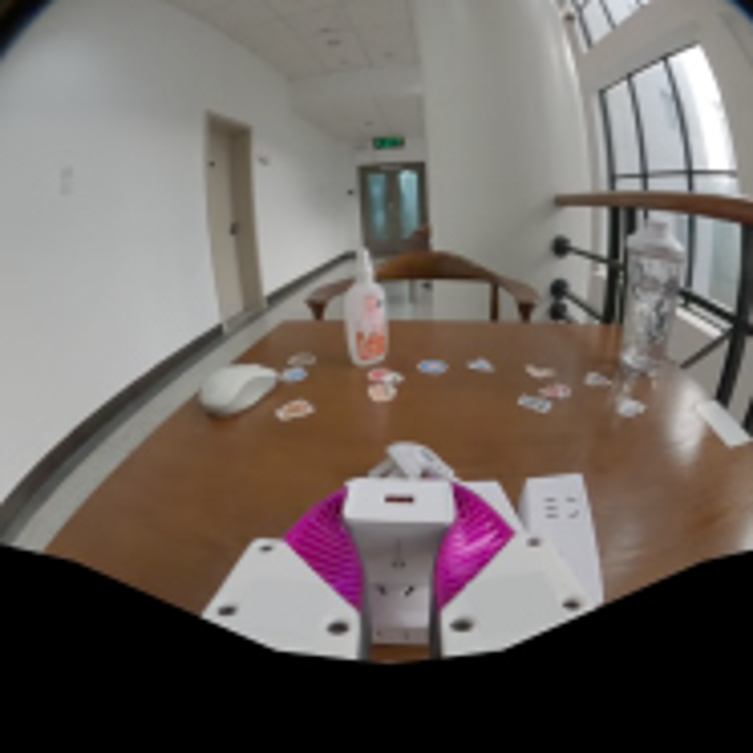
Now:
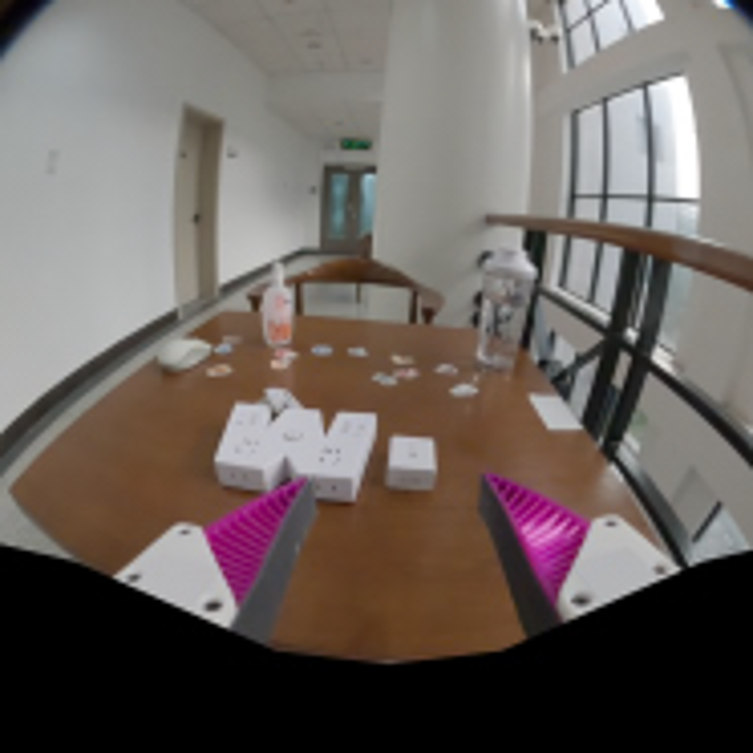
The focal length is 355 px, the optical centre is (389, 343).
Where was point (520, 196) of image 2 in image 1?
[583, 175]
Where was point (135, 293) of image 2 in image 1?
[175, 310]
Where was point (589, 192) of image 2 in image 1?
[628, 171]
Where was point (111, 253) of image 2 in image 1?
[144, 270]
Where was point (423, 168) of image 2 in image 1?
[480, 150]
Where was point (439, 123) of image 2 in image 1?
[490, 101]
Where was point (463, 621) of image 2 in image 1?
out of view
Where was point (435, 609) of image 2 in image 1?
out of view
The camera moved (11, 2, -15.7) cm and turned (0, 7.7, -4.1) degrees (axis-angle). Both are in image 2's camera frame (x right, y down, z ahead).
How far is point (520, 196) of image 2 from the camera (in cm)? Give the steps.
Match in image 1: (583, 175)
Lens distortion: too large to triangulate
Depth by eye ≈ 161.5 cm
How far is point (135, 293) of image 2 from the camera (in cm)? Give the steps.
Match in image 1: (175, 310)
Lens distortion: too large to triangulate
Depth by eye ≈ 221.9 cm
